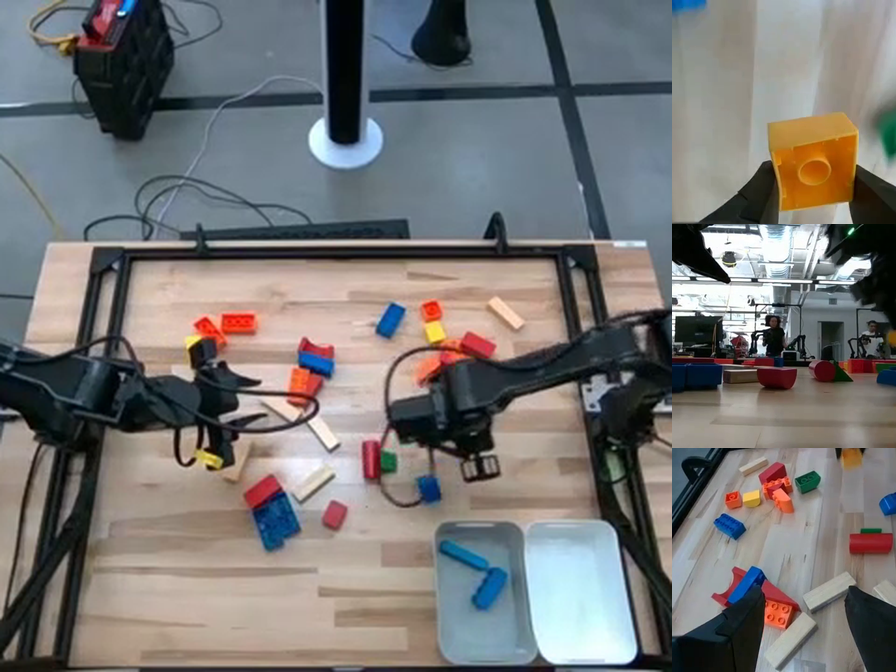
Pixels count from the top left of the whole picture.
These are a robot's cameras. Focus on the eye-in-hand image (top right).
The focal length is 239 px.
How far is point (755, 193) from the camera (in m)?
0.075
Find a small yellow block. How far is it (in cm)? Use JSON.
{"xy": [812, 170], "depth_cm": 8.9}
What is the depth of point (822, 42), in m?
0.151
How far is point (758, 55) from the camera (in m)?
0.152
